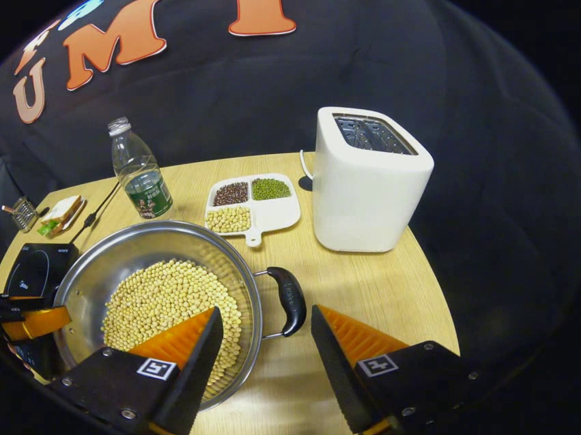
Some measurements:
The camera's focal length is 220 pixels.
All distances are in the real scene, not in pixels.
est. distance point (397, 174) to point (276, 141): 0.42 m
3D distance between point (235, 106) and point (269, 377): 0.58 m
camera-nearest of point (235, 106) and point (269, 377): point (269, 377)
